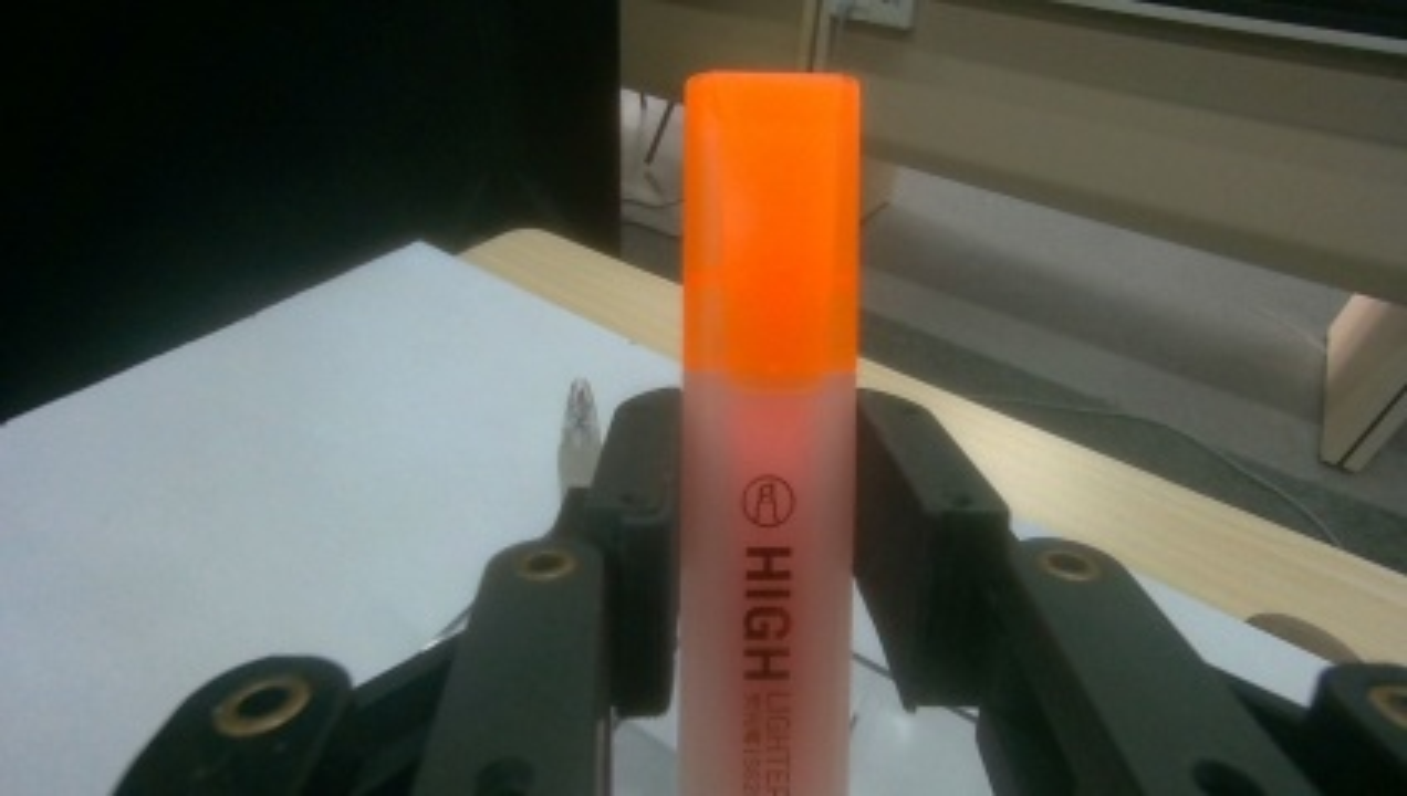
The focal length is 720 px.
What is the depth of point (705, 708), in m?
0.083
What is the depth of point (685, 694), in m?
0.086
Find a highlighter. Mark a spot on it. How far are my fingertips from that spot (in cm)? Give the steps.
Where the fingertips would meet: at (759, 440), depth ≈ 11.2 cm
Highlighter: at (768, 124), depth ≈ 7.7 cm
Forward = object depth - fingertip depth = 7.7 - 11.2 = -3.5 cm
Right of the fingertips ≈ -0.2 cm
Down from the fingertips ≈ -3.6 cm
Total distance = √(forward² + right² + down²) = √((-3.5)² + (-0.2)² + (-3.6)²) = 5.0 cm
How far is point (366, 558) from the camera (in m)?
0.301
